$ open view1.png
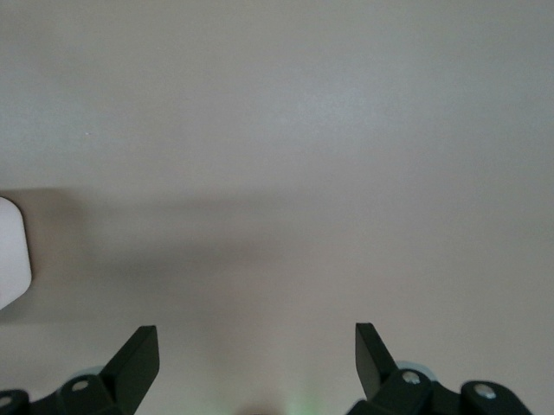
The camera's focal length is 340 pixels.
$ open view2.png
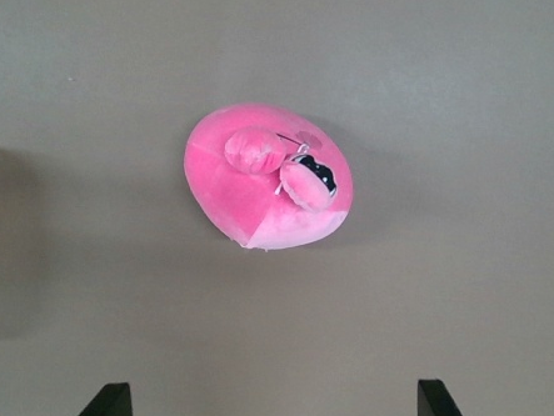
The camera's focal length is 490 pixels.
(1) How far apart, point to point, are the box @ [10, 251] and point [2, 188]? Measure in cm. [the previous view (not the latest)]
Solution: ~12.5 centimeters
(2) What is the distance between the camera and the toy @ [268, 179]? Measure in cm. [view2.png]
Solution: ~45.1 centimeters
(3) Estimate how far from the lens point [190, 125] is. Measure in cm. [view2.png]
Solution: ~60.2 centimeters
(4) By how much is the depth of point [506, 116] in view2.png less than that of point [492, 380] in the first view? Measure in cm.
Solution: 10.6 centimeters
